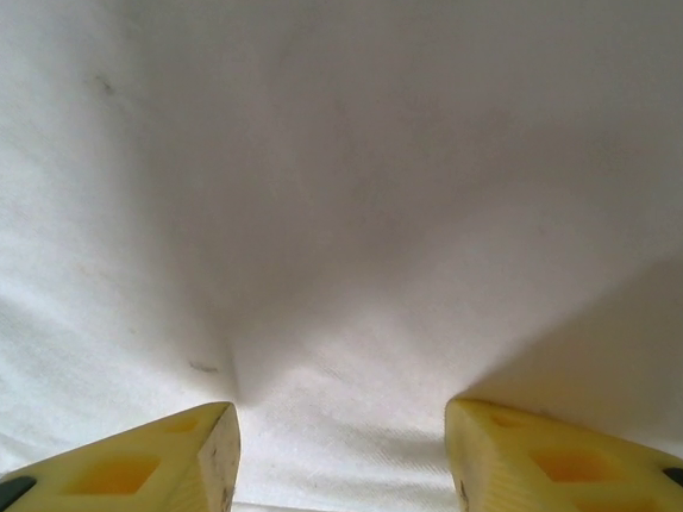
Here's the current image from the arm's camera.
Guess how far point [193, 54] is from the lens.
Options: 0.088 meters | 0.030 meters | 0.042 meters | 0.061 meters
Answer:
0.061 meters
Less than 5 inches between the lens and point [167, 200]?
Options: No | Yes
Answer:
Yes
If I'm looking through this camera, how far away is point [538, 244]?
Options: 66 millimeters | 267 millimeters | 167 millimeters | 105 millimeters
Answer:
66 millimeters
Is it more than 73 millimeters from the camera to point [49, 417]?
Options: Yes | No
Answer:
Yes
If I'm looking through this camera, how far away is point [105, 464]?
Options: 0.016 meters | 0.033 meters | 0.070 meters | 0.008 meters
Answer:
0.070 meters
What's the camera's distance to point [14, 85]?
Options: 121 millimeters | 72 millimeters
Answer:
72 millimeters
